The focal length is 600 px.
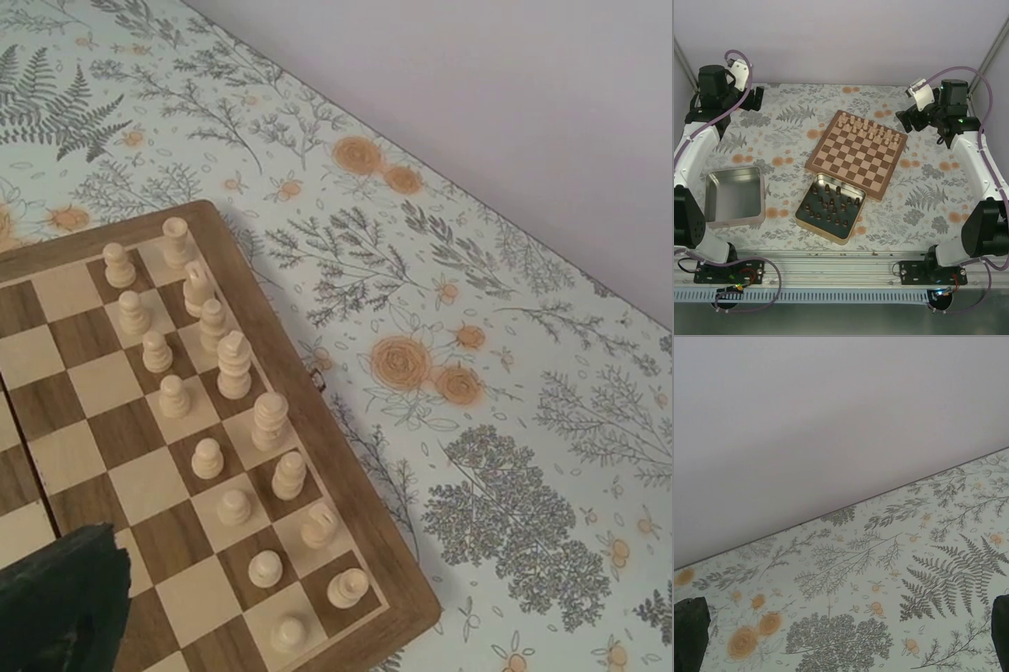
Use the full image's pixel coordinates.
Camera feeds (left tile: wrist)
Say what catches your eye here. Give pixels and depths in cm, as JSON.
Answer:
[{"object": "pale men", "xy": [227, 367], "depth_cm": 31.2}]

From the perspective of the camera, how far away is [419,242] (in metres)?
0.439

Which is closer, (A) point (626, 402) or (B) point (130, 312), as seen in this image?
(B) point (130, 312)

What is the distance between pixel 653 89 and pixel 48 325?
0.368m

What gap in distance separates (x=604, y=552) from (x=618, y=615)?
35mm

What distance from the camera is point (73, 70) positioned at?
0.473m

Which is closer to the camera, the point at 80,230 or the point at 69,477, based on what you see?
the point at 69,477

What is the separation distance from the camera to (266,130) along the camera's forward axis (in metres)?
0.472

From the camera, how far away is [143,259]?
1.222ft

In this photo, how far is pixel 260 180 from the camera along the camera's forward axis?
447 mm

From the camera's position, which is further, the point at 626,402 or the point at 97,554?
the point at 626,402

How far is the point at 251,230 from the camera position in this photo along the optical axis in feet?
1.391

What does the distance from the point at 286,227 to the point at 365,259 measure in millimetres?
60

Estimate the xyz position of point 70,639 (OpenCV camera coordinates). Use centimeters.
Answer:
(-3.6, 4.2, 8.6)

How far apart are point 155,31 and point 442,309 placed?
1.088ft

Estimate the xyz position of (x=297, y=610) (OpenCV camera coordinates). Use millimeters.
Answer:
(-18, 132, 291)

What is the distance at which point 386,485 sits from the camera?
35.0 cm

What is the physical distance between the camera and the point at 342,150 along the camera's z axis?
47.3 cm
